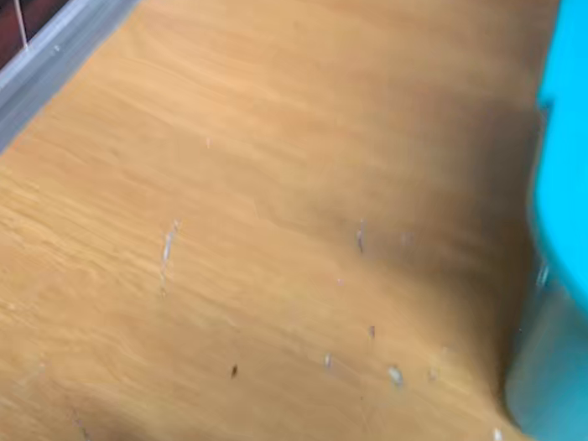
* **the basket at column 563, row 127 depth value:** 15.8 centimetres
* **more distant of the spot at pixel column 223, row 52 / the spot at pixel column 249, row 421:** the spot at pixel column 223, row 52
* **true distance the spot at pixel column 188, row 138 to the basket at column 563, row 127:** 17.1 centimetres
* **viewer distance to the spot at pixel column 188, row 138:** 28.2 centimetres
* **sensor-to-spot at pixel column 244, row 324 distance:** 22.4 centimetres
